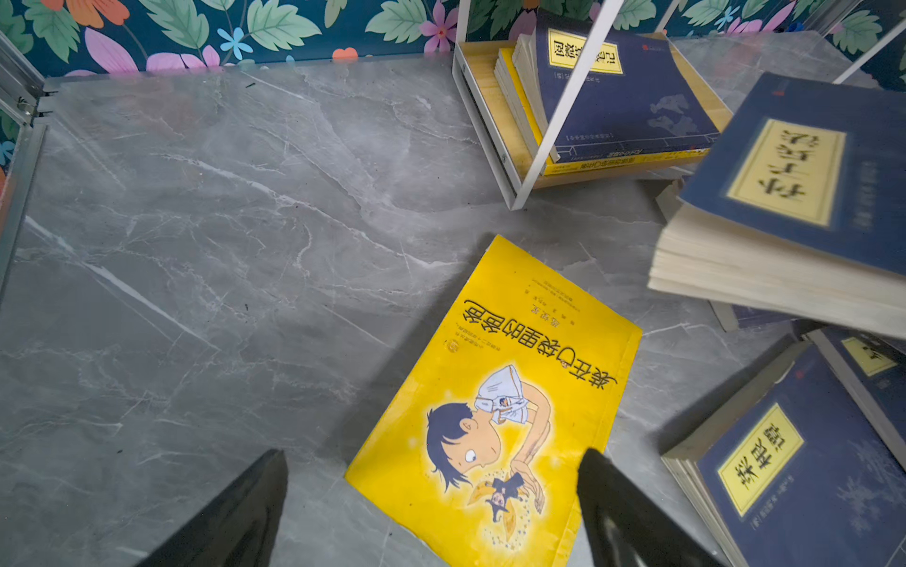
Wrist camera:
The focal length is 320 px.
If the photo were rotated 180 degrees, would the navy book at (800,174) be to the left or right of the yellow cartoon-cover book at (505,402)? Answer: left
A mislabeled point sits on the yellow cartoon-cover book at (505,402) although it was supposed to mark the navy book at (800,174). Is the mistake an offset to the left or right? Answer: left
Suppose the photo is turned upside down. Does the navy book at (800,174) end up nearer the top than the yellow cartoon-cover book at (505,402)? Answer: no
To bring the camera into contact with one of the yellow cartoon-cover book at (505,402) or the navy book at (800,174), which needs more travel? Answer: the yellow cartoon-cover book
Were the two exactly the same model, which would appear tinier in this gripper's view, the navy book at (800,174) or the yellow cartoon-cover book at (505,402)? Answer: the yellow cartoon-cover book
